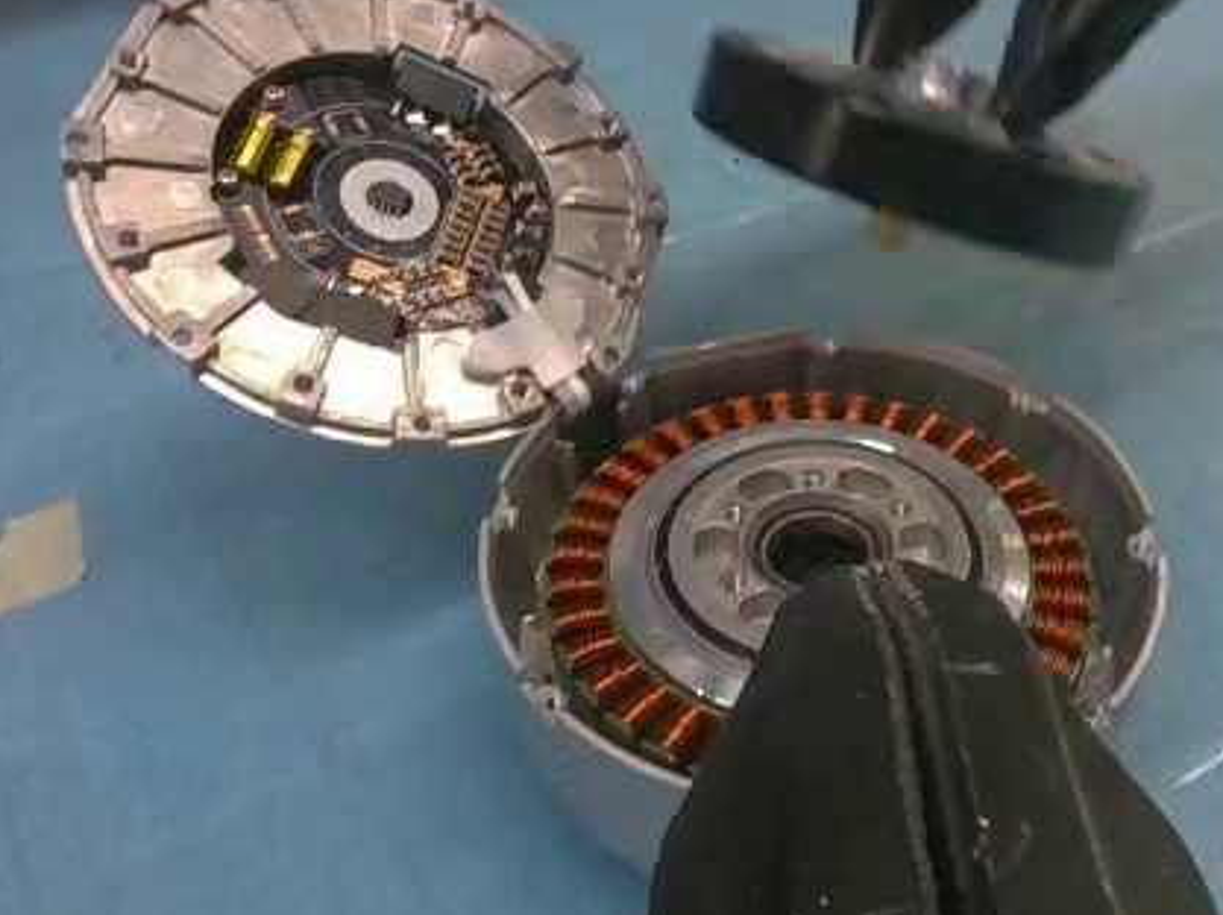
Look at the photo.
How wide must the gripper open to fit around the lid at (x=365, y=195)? 9.0cm
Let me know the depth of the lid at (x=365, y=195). 18.9cm
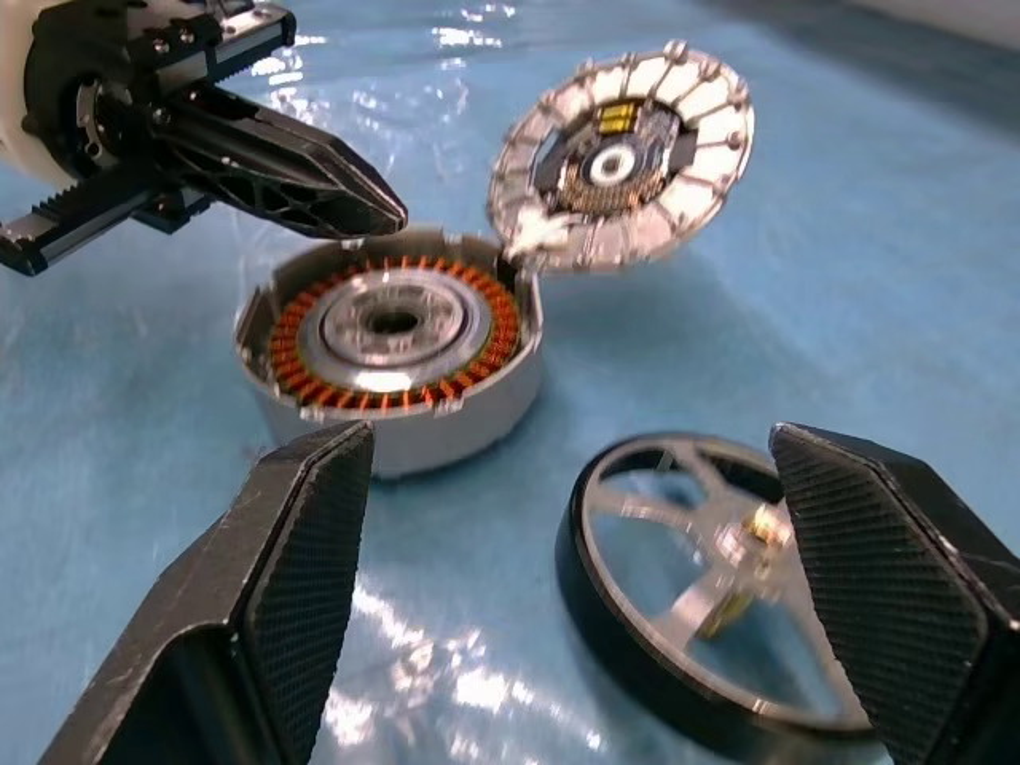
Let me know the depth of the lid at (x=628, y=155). 21.6cm
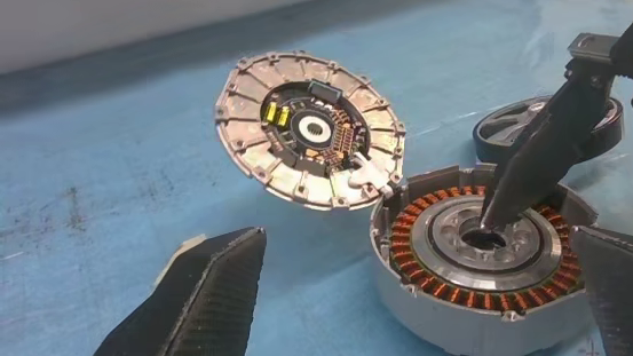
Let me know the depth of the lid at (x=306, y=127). 22.0cm
